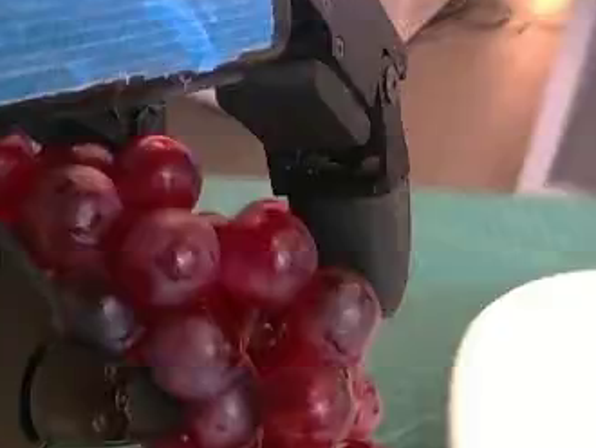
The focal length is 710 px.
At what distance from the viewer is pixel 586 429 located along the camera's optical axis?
0.320 meters

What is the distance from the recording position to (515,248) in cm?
44.2

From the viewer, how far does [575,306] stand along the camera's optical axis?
12.54 inches

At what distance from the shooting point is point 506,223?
0.464 meters

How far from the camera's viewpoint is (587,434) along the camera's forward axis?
0.319 m

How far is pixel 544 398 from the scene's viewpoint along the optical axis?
317mm

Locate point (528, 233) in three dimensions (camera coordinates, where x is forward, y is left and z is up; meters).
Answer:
(0.455, -0.146, -0.006)

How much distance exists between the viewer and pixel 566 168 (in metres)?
1.582

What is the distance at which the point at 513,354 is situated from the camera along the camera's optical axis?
307 mm

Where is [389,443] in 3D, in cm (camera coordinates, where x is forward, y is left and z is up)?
(32.0, -4.0, -9.7)

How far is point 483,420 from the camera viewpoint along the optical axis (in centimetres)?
28.4

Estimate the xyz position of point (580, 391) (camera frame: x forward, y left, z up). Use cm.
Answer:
(32.4, -12.7, -7.5)
